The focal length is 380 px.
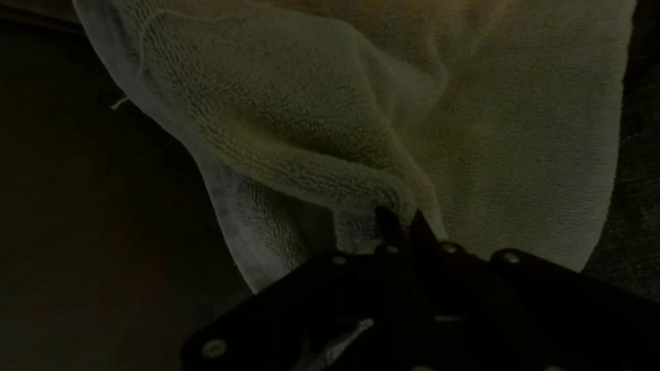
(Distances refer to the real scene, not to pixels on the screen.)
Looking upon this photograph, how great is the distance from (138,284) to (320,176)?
6.54 inches

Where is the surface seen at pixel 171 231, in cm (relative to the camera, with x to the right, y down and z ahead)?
(-10.7, 3.0, 25.2)

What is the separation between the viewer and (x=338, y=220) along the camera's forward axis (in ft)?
0.567

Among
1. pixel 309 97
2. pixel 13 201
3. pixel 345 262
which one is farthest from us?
pixel 13 201

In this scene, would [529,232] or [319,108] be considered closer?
[319,108]

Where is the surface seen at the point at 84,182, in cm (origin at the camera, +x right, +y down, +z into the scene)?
(-14.6, -0.3, 22.3)

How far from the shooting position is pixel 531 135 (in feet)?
1.018

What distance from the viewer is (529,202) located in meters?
0.309

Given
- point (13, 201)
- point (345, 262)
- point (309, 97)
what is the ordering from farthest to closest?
point (13, 201) > point (309, 97) > point (345, 262)

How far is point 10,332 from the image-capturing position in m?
0.221

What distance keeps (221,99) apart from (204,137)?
0.059 ft

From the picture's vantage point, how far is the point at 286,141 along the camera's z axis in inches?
6.79

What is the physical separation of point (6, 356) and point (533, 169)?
383mm

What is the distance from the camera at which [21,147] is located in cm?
20.6

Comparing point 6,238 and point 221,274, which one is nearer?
point 6,238

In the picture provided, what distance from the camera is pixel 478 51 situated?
0.313 metres

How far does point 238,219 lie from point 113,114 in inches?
4.45

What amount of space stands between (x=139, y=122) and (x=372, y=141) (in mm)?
148

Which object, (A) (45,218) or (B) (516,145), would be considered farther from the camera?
(B) (516,145)

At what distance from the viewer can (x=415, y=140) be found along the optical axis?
0.313m

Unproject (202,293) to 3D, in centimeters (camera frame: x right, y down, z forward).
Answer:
(-9.4, 7.7, 27.3)

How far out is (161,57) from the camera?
0.151 meters

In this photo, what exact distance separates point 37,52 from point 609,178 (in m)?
0.391
